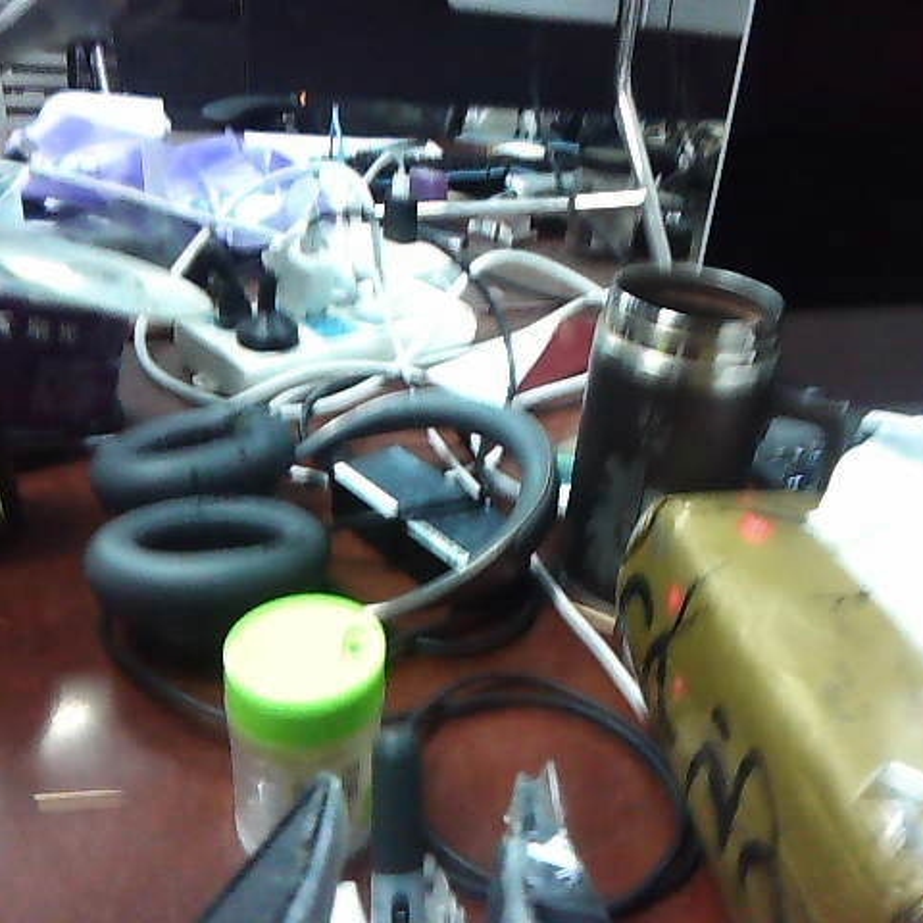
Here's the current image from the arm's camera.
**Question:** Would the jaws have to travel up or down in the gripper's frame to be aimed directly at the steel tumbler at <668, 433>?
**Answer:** down

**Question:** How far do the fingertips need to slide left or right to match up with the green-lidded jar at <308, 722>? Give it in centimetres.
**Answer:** 5.2 centimetres left

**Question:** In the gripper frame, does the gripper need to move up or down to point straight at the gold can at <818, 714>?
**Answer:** down

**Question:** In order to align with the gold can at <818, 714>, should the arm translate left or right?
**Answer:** right

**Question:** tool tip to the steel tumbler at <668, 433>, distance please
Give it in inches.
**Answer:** 11.6 inches

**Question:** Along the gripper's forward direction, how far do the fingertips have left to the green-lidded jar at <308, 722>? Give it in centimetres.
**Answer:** 12.1 centimetres

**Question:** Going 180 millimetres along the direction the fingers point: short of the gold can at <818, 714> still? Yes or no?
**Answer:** no

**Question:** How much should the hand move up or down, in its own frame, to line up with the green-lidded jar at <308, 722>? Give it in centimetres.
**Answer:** 12.4 centimetres down

